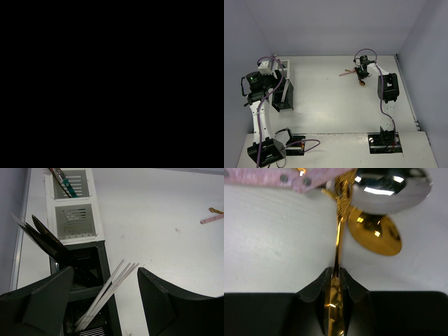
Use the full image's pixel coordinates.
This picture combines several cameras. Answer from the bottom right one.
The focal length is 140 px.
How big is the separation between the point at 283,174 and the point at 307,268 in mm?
88

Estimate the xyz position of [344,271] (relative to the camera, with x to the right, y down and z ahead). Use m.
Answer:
(0.009, 0.018, 0.127)

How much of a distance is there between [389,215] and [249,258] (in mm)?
144

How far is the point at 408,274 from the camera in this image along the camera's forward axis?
0.149 m

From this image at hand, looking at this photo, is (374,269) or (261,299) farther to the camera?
(374,269)

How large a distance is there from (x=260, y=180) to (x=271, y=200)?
1.7 centimetres

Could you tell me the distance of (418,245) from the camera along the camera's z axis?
0.135m

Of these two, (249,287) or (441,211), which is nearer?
(441,211)

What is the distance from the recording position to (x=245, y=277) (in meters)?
0.152

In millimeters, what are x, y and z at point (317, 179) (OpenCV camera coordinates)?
(-12, -51, 98)

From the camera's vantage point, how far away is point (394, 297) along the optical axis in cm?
3.3

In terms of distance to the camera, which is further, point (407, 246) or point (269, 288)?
point (269, 288)

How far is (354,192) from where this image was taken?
102 millimetres

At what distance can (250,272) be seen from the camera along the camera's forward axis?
149 millimetres

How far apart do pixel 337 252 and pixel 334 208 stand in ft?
0.133

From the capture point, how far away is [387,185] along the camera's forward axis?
9.5 cm

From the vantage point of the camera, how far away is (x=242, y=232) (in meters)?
0.130
